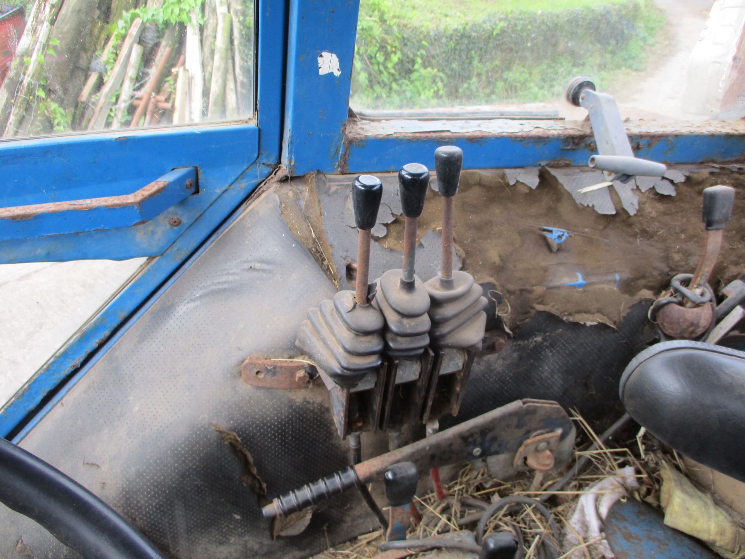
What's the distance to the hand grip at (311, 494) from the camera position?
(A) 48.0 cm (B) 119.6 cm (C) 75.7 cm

(C) 75.7 cm

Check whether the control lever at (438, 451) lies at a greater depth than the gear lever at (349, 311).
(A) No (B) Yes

(B) Yes

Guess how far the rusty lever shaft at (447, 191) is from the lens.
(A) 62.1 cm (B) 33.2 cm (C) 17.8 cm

(A) 62.1 cm

